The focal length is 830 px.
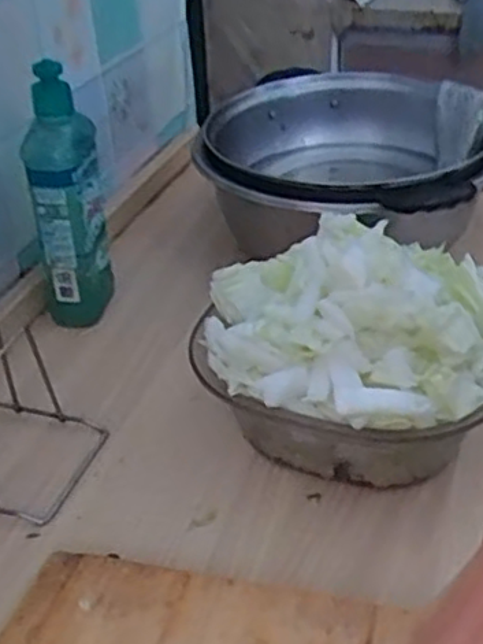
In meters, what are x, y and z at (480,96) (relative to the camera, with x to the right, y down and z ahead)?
(0.224, -0.210, 0.779)

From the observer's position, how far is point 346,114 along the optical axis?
866 millimetres

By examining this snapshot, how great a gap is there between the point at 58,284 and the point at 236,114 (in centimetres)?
26.2

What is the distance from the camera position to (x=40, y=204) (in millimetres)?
645

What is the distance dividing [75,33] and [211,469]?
432mm

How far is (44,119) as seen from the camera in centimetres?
62.9

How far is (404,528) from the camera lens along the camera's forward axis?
1.664ft

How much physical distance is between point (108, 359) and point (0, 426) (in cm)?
10.9

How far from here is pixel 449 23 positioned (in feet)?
5.256

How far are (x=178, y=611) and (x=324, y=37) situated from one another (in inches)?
55.82

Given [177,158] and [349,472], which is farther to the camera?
[177,158]

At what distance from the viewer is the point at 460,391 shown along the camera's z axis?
0.481m

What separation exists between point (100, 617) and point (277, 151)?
536mm

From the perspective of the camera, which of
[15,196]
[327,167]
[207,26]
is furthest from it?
[207,26]

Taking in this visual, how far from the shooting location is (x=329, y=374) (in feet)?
1.631

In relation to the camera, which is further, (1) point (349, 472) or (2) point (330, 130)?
(2) point (330, 130)

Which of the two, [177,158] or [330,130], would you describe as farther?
[177,158]

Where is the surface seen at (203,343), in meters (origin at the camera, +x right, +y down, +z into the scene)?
(-0.025, 0.014, 0.554)

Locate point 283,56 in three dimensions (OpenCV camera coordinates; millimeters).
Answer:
(85, -518, 1660)

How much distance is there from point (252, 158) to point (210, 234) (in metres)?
0.088

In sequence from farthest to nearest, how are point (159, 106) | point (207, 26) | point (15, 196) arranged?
point (207, 26), point (159, 106), point (15, 196)

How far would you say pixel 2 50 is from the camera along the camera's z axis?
2.255 ft

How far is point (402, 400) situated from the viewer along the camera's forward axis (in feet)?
1.555
